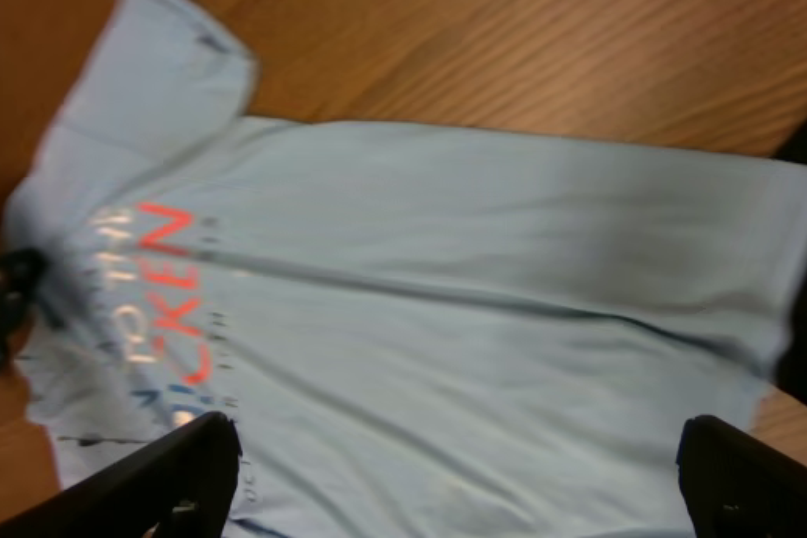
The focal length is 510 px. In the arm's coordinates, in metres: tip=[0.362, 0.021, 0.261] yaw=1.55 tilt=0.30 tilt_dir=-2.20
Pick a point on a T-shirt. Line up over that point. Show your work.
T-shirt: at (459, 305)
Where the gripper would land: (555, 210)
Offset right in the image ≈ -0.068 m
Offset up in the image ≈ -0.077 m
Image right, in the arm's axes = (cos(yaw), sin(yaw)) = (cos(1.55), sin(1.55)) = (0.021, 1.000)
Image up, in the arm's axes = (-sin(yaw), cos(yaw)) = (-1.000, 0.021)
Move = offset right × image right + offset up × image up = -0.068 × (0.021, 1.000) + (-0.077) × (-1.000, 0.021) = (0.076, -0.070) m
New position = tip + move = (0.362, 0.021) + (0.076, -0.070) = (0.438, -0.049) m
Distance to move = √(0.076² + (-0.070)²) = 0.103 m
Lined up already (within 0.02 m)? 0.103 ≥ 0.02, so no
